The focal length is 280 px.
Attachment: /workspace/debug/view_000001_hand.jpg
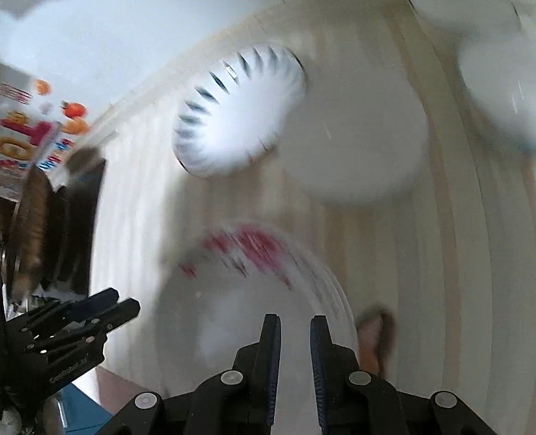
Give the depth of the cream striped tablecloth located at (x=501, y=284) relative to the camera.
6 in
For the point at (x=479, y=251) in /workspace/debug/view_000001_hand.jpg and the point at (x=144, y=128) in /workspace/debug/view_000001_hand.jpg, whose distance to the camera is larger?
the point at (x=144, y=128) in /workspace/debug/view_000001_hand.jpg
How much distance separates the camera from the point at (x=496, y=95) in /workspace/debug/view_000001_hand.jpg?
7 in
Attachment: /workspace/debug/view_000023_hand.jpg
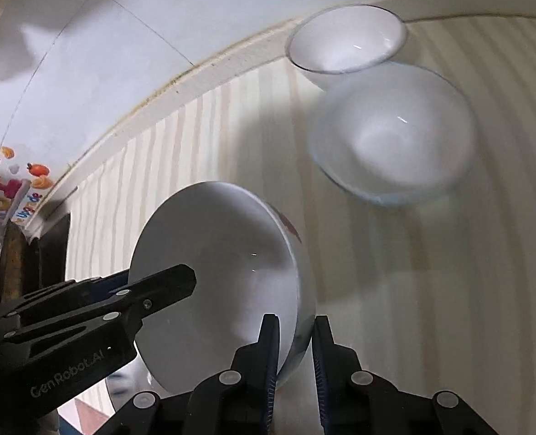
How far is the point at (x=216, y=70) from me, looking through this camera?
13 in
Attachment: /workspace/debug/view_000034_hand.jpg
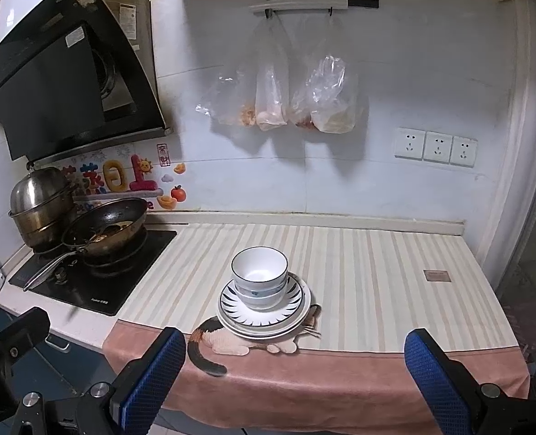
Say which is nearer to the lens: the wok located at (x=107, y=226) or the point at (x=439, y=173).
the point at (x=439, y=173)
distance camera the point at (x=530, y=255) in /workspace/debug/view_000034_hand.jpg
22 in
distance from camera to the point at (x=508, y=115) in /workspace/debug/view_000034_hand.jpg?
21 in
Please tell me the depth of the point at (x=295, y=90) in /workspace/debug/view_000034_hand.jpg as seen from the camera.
27 in
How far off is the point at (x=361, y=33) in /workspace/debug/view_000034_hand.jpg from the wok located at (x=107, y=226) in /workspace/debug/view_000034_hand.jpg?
40 in
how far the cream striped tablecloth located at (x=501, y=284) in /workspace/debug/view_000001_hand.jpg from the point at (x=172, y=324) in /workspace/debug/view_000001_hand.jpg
12 in
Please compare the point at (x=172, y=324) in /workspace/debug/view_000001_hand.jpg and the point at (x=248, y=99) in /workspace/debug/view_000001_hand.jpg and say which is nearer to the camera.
the point at (x=172, y=324) in /workspace/debug/view_000001_hand.jpg
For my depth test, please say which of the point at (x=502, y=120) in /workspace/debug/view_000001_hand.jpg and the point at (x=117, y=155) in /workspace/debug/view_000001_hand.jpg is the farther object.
the point at (x=117, y=155) in /workspace/debug/view_000001_hand.jpg
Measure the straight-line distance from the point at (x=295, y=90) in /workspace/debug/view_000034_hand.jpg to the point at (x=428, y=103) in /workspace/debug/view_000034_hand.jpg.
15 in
